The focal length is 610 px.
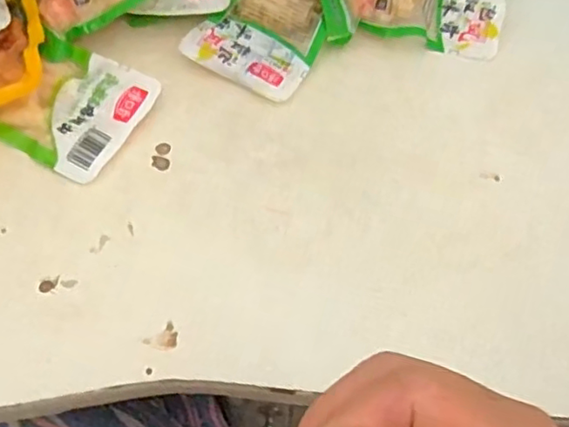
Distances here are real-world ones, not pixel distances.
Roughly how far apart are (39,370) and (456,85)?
29.8cm

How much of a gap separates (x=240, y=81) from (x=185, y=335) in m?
0.166

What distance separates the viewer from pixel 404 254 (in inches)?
13.29

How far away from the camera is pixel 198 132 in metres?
0.378

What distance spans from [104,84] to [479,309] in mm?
261

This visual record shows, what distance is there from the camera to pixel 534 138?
379mm

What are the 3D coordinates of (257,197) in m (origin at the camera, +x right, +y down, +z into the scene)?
(-0.016, -0.009, 0.356)

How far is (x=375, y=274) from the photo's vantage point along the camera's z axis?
0.332 metres

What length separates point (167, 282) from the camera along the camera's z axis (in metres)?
0.333

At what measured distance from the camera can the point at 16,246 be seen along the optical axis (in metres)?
0.341

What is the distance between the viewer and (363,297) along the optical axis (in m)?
0.326

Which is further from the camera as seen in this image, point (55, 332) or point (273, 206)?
point (273, 206)

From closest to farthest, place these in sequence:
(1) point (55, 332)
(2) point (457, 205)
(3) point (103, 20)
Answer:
(1) point (55, 332) → (2) point (457, 205) → (3) point (103, 20)

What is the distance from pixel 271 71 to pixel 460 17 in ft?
0.441

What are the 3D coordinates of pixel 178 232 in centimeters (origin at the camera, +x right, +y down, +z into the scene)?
(-6.0, 1.0, 34.7)

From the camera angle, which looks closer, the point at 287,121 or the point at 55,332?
the point at 55,332

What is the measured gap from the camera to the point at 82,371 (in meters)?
0.310

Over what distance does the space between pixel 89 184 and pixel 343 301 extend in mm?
162

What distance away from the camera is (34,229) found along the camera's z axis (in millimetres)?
346

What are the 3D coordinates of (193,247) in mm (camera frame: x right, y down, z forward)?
(-50, 19, 343)

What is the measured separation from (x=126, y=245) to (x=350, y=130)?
0.493 feet

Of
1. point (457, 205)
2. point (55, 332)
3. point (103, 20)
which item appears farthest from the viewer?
point (103, 20)

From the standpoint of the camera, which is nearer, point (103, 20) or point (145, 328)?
point (145, 328)
